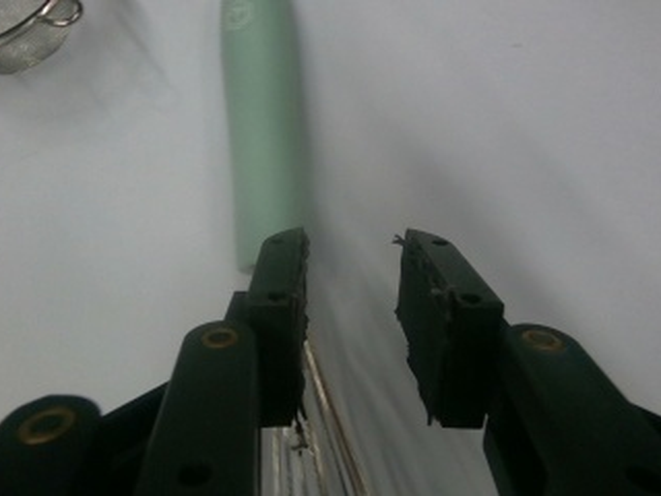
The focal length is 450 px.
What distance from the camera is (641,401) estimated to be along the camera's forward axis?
0.496ft

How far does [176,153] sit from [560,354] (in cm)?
13.4

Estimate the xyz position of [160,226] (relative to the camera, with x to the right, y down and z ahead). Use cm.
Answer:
(-5.8, -0.7, 15.0)

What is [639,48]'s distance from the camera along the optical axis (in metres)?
0.18

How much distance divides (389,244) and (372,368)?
42 mm

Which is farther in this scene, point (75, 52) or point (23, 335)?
point (75, 52)

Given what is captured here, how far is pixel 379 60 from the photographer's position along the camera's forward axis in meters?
0.17

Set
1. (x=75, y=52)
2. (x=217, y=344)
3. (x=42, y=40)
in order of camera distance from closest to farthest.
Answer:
1. (x=217, y=344)
2. (x=42, y=40)
3. (x=75, y=52)

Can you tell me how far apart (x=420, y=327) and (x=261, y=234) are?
7.6 centimetres

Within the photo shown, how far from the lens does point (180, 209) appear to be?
0.15 m

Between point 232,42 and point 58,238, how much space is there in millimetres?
92

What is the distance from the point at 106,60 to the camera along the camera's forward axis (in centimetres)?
16.1

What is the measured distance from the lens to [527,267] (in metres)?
0.16

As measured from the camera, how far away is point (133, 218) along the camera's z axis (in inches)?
5.92

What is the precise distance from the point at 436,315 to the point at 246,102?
0.11 meters

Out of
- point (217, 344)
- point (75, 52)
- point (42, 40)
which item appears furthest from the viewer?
point (75, 52)

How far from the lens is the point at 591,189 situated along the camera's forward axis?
16.4 centimetres

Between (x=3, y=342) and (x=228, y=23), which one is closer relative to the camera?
(x=3, y=342)

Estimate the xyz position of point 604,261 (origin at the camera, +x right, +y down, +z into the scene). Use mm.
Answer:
(94, 5, 159)

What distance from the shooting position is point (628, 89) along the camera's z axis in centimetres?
17.2

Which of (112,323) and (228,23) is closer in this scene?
(112,323)

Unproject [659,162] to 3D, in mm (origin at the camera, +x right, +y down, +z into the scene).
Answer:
(119, -31, 168)

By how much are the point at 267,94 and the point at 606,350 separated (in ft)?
0.48
